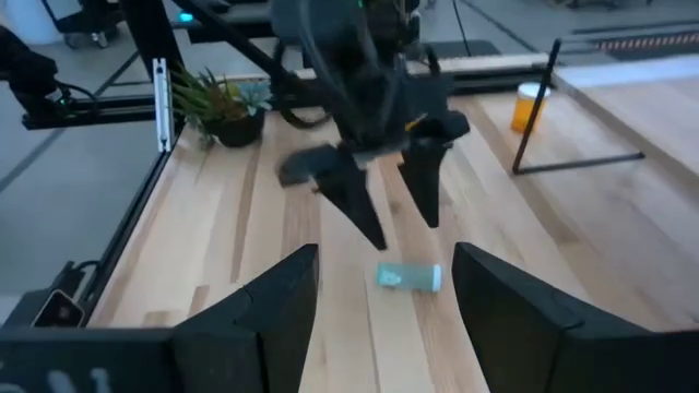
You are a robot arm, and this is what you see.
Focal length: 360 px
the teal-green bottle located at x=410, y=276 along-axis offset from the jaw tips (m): 0.21
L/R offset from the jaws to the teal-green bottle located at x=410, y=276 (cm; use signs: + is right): +5
